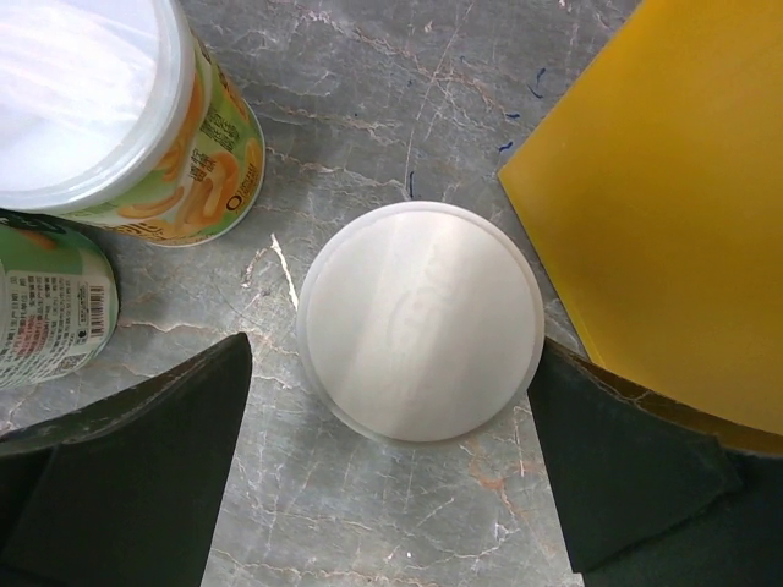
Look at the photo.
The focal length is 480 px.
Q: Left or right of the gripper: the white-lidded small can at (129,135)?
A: Should be left.
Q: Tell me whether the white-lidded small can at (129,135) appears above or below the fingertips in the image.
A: In the image, the white-lidded small can at (129,135) is above the fingertips.
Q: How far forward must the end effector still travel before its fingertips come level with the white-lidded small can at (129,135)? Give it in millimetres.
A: About 21 mm.
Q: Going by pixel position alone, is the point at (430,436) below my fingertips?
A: Yes.
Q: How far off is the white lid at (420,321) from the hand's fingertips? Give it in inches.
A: I estimate 1.2 in.
